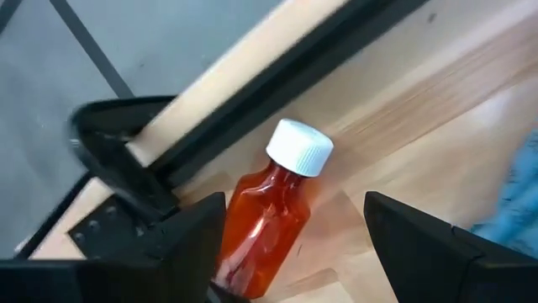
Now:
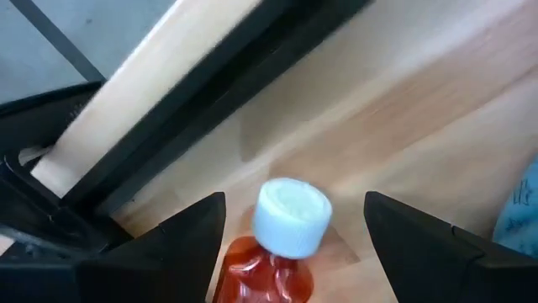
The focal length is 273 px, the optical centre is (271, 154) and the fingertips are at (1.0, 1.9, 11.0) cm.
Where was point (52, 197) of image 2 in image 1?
[139, 166]
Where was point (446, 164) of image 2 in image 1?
[444, 155]
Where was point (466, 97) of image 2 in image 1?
[462, 99]
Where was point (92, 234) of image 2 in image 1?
[164, 198]
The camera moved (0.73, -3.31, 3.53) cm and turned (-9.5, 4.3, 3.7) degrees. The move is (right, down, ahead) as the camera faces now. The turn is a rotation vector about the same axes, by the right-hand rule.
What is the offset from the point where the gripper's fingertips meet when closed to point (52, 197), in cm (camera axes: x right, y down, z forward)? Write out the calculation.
In image 1: (139, 166)
Lens distortion: small
Without the rotation = (139, 166) rotated by (9.5, -4.3, -3.7) degrees = (112, 130)
Shift in y = 130 - 197 = -67 px
Pixels from centre = 130 - 154 = -24 px
Depth = (focal length × move down - pixels from centre × move ahead) / shift = (273 × (-3.31) - (-24) × 3.53) / (-67) = (-903.63 - (-84.72)) / (-67) = -818.91 / (-67) = 12.2 cm
Right of the camera = (x - centre x) × depth / focal length = (52 - 271) × 12.2 / 273 = -9.8 cm
Down from the camera = (y - centre y) × depth / focal length = (197 - 154) × 12.2 / 273 = 1.9 cm
Offset = (right, down, depth) - fingertips = (-9.8, 1.9, 12.2) - (1.0, 1.9, 11.0) = (-10.8, 0.0, 1.2) cm
If I closed now, would that point be between the fingertips? no
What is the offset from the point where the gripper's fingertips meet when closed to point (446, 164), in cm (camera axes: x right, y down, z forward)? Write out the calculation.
In image 1: (444, 155)
Lens distortion: small
Without the rotation = (444, 155) rotated by (9.5, -4.3, -3.7) degrees = (417, 100)
Shift in y = 100 - 164 = -64 px
Pixels from centre = 100 - 154 = -54 px
Depth = (focal length × move down - pixels from centre × move ahead) / shift = (273 × (-3.31) - (-54) × 3.53) / (-64) = (-903.63 - (-190.62)) / (-64) = -713.01 / (-64) = 11.1 cm
Right of the camera = (x - centre x) × depth / focal length = (446 - 271) × 11.1 / 273 = 7.1 cm
Down from the camera = (y - centre y) × depth / focal length = (164 - 154) × 11.1 / 273 = 0.4 cm
Offset = (right, down, depth) - fingertips = (7.1, 0.4, 11.1) - (1.0, 1.9, 11.0) = (6.1, -1.5, 0.1) cm
If I closed now, would that point be between the fingertips? no
